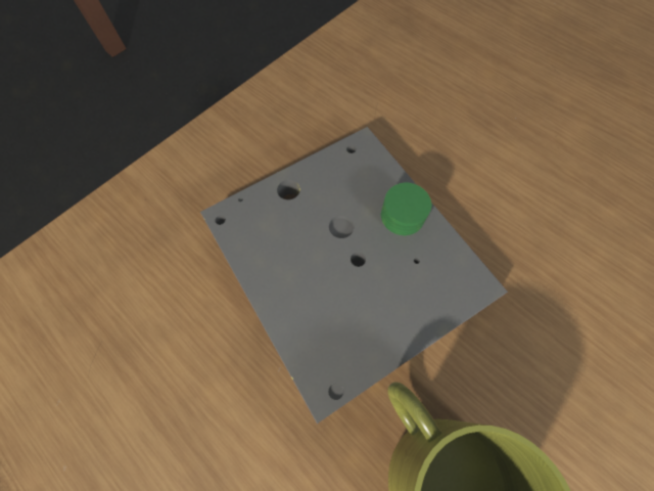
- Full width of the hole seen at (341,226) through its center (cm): 2.2 cm
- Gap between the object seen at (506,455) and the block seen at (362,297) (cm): 1.1 cm
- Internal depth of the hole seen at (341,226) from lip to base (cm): 0.5 cm
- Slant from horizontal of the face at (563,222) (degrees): 0 deg
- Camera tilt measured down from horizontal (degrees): 67 deg
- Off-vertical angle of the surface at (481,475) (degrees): 90 deg
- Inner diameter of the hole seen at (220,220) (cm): 0.9 cm
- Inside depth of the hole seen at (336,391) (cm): 0.3 cm
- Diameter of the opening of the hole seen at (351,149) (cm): 1.0 cm
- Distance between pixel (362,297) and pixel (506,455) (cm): 14.5 cm
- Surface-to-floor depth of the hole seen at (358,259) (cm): 2.0 cm
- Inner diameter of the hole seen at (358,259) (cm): 1.3 cm
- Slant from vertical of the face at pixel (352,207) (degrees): 90 deg
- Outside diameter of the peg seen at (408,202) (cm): 3.9 cm
